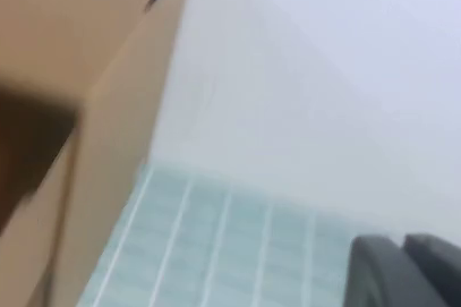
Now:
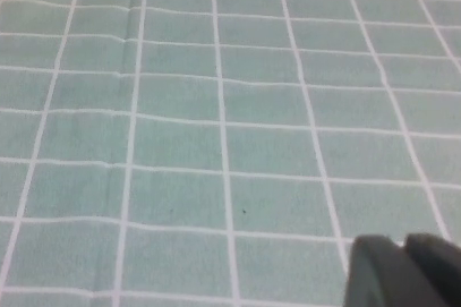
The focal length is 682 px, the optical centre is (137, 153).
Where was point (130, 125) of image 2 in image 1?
out of view
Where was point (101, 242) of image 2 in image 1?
out of view
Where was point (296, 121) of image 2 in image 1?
out of view
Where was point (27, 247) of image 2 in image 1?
out of view
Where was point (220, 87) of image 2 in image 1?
out of view
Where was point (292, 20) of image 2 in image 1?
out of view
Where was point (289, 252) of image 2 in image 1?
out of view
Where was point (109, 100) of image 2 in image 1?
out of view
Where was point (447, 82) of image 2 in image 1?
out of view
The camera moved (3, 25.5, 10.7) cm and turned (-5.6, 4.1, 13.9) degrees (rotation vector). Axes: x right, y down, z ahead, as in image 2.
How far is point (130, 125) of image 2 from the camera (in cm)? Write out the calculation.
In image 1: out of view, so can't triangulate
Estimated depth ~ 36.2 cm
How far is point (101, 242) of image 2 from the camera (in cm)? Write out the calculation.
In image 1: out of view, so can't triangulate
Estimated depth ~ 29.8 cm
